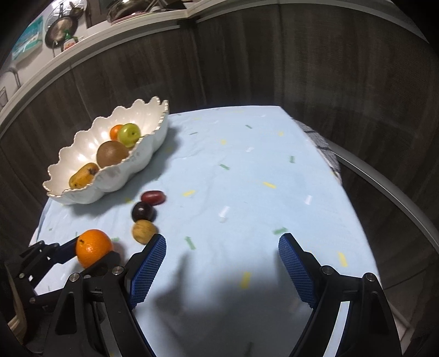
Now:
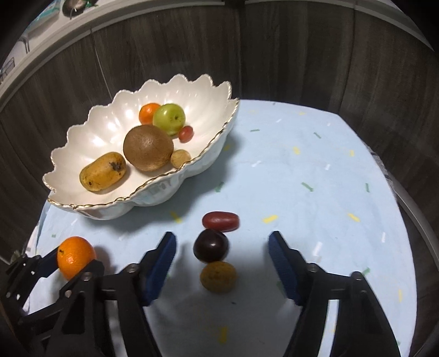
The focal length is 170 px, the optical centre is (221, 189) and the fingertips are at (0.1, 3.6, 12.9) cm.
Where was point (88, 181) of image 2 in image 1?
[74, 183]
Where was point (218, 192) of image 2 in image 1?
[156, 180]
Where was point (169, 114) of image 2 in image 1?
[127, 131]
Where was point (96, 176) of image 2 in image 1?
[79, 179]
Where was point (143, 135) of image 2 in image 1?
[107, 147]
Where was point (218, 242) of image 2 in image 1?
[145, 208]
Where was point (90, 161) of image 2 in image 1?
[76, 171]
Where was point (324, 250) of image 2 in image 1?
[231, 212]
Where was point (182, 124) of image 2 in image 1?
[137, 137]
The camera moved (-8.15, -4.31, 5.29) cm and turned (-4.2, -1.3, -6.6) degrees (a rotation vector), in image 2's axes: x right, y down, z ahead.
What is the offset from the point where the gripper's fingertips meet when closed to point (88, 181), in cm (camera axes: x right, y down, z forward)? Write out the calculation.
Same point in image 1: (74, 183)
Lens distortion: too large to triangulate
Depth by eye ≈ 15.5 cm
Right of the camera ≈ -15.8 cm
Down from the camera ≈ -0.9 cm
From the fingertips = (right, down, depth) - fingertips = (-15.8, -0.9, 15.5) - (0.1, 3.6, 12.9) = (-15.9, -4.5, 2.6) cm
Is that point where the fingertips would close? no
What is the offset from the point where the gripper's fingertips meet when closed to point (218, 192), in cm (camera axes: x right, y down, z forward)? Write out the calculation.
Same point in image 1: (156, 180)
Lens distortion: too large to triangulate
Depth by eye ≈ 17.8 cm
Right of the camera = (x - centre x) * depth / focal length = (218 - 221) * 17.8 / 170 = -0.3 cm
Down from the camera = (y - centre y) * depth / focal length = (192 - 189) * 17.8 / 170 = 0.3 cm
From the fingertips = (right, down, depth) - fingertips = (-0.3, 0.3, 17.8) - (0.1, 3.6, 12.9) = (-0.4, -3.3, 4.9) cm
Is that point where the fingertips would close? no
